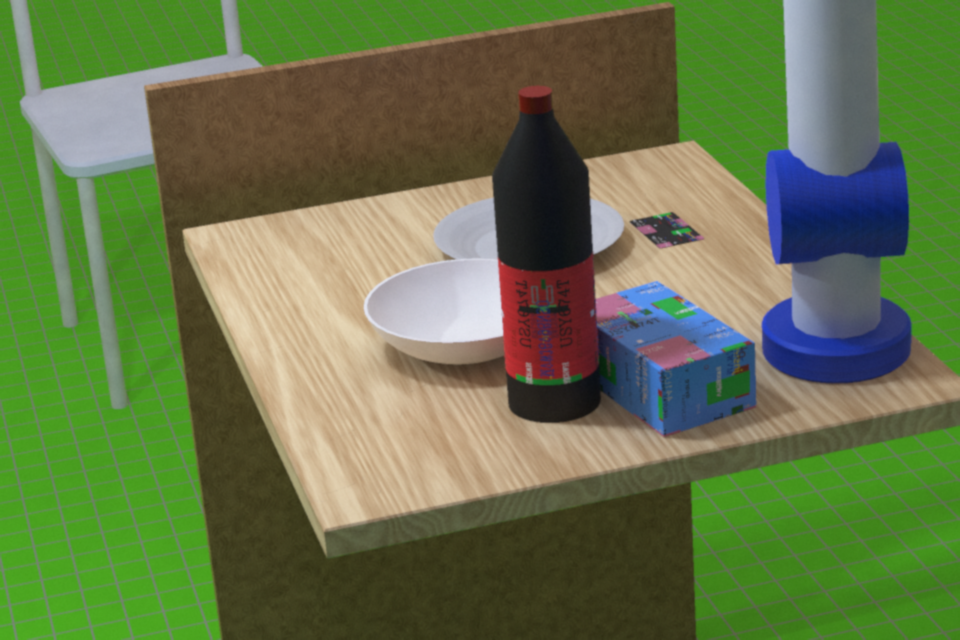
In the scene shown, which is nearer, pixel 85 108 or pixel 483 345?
pixel 483 345

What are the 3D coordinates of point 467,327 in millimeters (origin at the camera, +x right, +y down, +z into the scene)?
(-13, 8, 2320)

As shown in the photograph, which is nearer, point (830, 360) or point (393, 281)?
point (830, 360)

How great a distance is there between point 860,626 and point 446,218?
40.93 inches

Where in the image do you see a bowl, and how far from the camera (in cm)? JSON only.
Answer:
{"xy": [441, 311], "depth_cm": 234.4}

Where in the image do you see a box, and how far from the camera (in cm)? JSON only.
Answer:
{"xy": [672, 360], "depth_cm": 207.7}

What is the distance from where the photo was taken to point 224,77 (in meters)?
2.650

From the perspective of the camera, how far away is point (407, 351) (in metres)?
2.224

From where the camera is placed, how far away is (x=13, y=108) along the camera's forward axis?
5.459 m

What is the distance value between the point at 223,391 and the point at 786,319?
2.805ft

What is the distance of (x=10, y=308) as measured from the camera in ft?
14.449

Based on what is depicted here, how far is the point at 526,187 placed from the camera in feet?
6.667

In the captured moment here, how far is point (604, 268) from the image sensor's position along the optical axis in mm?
2438

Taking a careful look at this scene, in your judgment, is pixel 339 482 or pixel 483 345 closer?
pixel 339 482

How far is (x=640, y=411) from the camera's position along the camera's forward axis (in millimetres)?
2116

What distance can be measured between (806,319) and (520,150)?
34.3 cm

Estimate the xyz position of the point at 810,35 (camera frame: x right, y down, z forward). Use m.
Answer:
(0.300, -0.258, 2.077)

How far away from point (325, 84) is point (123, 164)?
1.198 m

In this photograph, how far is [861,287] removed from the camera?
2.151 m
